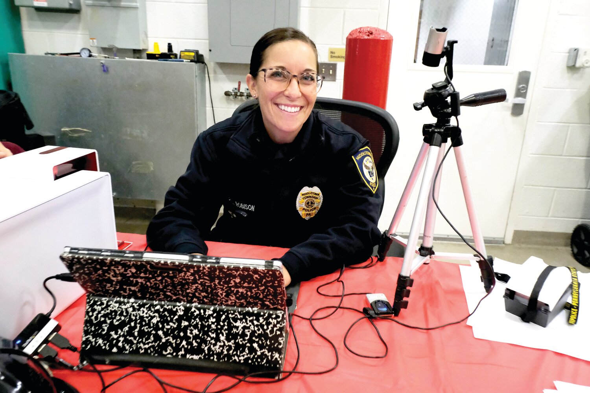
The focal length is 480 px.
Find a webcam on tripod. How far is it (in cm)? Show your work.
Pixel: (429, 185)
Edge pixels: (406, 307), (446, 29)
Size in the image = sqrt((446 - 406)**2 + (307 - 29)**2) = 281 px
Real size ~ 54.1 cm
Distance = focal length * real size / size in the image = 480 * 54.1 / 281 = 92.4 cm
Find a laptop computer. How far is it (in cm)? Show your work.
Pixel: (180, 310)
Edge pixels: (87, 296), (285, 324)
Size in the image = sqrt((285 - 87)**2 + (324 - 296)**2) = 200 px
Real size ~ 28.5 cm
Distance = focal length * real size / size in the image = 480 * 28.5 / 200 = 68.4 cm
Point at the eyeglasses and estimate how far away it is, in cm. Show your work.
Pixel: (285, 78)
Edge pixels: (258, 71), (321, 84)
Size in the image = sqrt((321 - 258)**2 + (84 - 71)**2) = 64 px
Real size ~ 13.7 cm
Distance = focal length * real size / size in the image = 480 * 13.7 / 64 = 102.8 cm
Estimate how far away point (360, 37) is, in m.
1.301
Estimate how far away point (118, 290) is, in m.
0.689
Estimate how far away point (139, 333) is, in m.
0.700
